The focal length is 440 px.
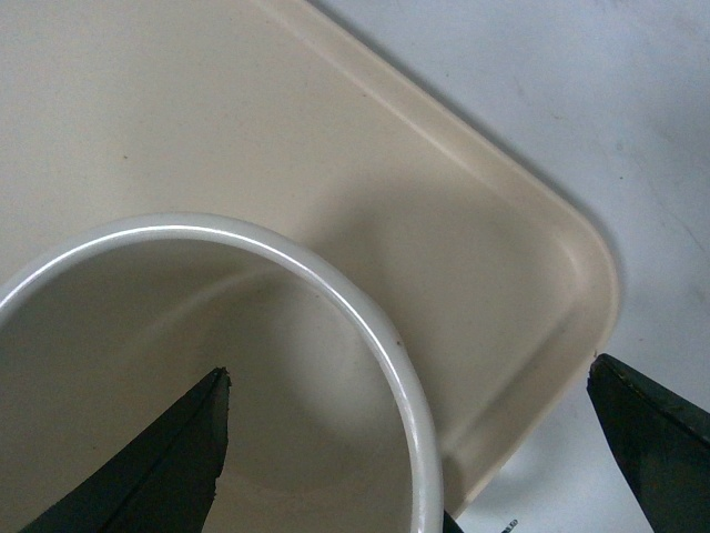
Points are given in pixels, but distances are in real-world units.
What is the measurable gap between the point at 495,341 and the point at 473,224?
4.4 cm

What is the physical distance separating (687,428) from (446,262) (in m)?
0.098

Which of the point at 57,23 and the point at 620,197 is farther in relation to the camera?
the point at 57,23

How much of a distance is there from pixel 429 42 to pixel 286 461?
0.170m

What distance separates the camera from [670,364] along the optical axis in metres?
0.156

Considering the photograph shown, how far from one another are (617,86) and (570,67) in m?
0.019

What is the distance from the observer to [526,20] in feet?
0.561

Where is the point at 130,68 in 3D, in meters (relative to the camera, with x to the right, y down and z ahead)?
(-0.095, -0.086, 0.185)

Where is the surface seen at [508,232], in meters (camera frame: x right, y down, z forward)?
(0.057, -0.014, 0.163)

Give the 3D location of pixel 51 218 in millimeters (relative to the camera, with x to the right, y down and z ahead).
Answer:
(-126, -22, 182)

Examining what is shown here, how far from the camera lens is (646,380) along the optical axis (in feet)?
0.284

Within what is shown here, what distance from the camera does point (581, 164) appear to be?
0.164 metres

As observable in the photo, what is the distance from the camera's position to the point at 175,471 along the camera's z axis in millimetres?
76

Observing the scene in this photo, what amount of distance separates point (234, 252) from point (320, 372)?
0.261 feet

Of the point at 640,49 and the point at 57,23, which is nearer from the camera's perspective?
the point at 640,49

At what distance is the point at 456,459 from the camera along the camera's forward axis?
0.515 feet

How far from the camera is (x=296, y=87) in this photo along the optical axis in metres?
0.176

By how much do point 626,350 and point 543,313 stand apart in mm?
33

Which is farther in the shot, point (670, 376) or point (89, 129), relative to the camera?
point (89, 129)

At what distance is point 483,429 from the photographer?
0.514 feet

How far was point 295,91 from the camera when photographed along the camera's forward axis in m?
0.176
